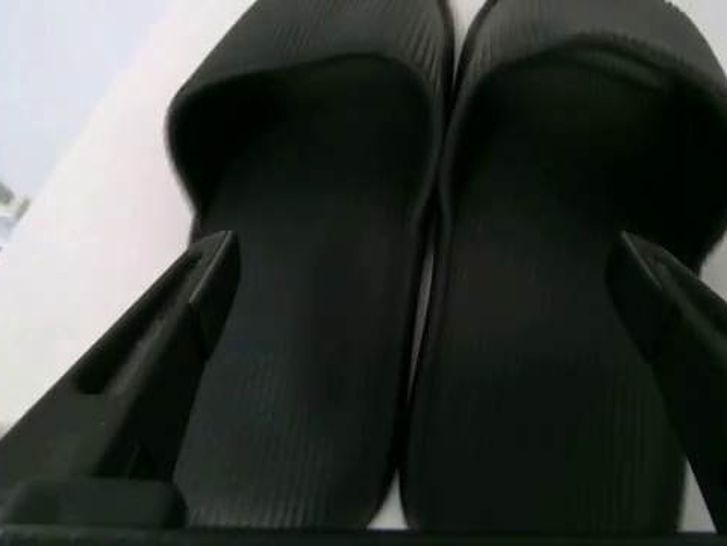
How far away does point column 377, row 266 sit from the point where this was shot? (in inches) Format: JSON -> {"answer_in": 7.3}
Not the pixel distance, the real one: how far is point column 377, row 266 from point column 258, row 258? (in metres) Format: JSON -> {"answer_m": 0.046}
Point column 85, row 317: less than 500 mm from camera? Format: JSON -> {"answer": true}
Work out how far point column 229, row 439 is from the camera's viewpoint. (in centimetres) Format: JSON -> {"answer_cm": 16.4}
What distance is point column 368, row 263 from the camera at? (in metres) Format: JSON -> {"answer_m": 0.186}
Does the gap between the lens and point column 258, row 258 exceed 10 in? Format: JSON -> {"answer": false}
